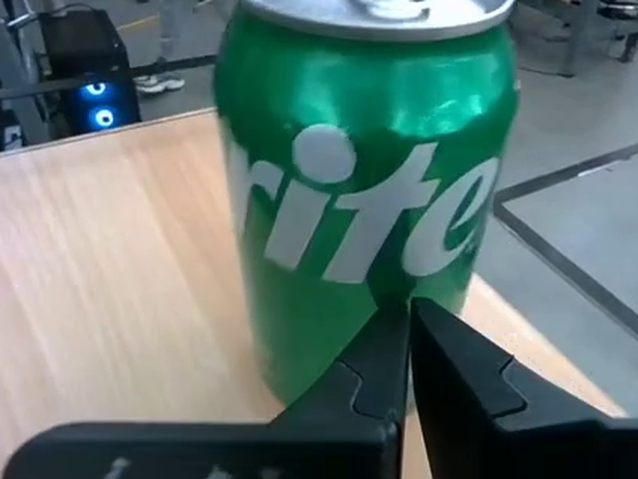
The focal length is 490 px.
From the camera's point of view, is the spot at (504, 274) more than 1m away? yes
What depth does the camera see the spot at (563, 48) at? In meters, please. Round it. 3.0
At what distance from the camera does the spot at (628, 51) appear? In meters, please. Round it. 2.8
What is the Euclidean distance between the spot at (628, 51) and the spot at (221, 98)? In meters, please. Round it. 3.5
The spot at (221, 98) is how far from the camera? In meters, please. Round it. 0.1
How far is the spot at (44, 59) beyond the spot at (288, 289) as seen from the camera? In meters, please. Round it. 1.6
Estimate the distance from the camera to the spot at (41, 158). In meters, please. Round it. 0.3
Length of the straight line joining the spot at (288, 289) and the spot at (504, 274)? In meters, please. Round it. 1.5
